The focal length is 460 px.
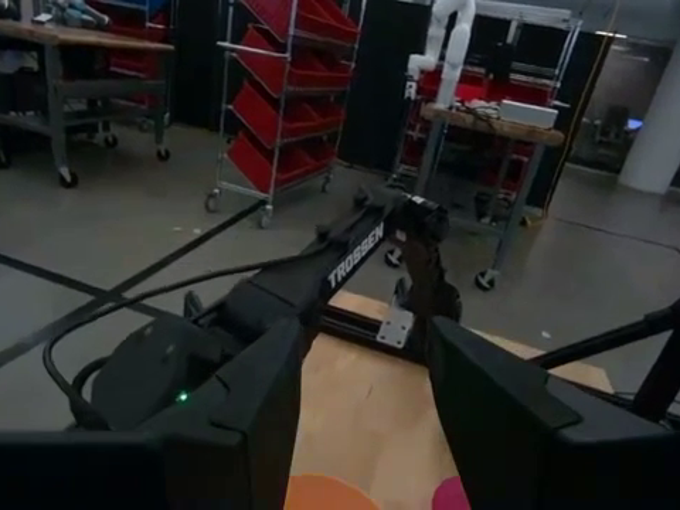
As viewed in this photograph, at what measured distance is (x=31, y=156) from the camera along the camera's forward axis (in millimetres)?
3742

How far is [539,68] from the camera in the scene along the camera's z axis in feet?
14.125

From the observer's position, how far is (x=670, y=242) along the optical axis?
470.4cm

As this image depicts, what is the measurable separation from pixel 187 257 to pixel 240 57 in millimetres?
1363

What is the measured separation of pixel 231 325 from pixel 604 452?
0.328 metres

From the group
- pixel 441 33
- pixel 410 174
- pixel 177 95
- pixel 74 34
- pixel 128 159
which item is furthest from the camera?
pixel 177 95

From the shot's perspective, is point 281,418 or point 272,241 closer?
point 281,418

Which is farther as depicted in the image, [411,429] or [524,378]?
[411,429]

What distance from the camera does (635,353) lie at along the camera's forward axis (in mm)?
2485

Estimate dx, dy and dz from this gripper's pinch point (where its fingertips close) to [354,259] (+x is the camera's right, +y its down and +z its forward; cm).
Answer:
(0.6, -1.6, 31.6)

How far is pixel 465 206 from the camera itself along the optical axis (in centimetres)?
425.8

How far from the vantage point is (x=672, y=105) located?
533.6 cm

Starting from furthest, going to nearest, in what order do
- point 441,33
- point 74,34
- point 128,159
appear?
point 128,159, point 74,34, point 441,33

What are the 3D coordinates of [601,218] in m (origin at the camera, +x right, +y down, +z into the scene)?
(2.864, -0.396, 5.087)

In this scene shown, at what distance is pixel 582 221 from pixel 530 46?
188.2 centimetres

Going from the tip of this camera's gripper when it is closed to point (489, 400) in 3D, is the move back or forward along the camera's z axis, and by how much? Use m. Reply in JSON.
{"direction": "back", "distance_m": 0.033}

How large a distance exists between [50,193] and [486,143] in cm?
343.9

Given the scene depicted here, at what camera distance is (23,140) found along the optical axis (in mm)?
3674

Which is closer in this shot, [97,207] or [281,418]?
[281,418]

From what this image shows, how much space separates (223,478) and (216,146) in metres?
5.313

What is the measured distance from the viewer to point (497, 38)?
4.527 metres

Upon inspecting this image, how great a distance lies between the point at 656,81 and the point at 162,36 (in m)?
5.697

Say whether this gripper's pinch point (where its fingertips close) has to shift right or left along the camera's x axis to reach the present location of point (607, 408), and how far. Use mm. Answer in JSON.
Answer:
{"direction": "right", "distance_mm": 31}

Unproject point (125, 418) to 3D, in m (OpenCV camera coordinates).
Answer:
(-0.128, 0.097, 0.267)

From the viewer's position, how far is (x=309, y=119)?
137.48 inches

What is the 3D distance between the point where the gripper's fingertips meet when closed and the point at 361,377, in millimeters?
679

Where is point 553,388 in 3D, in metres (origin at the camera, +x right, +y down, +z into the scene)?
(0.033, 0.021, 0.072)
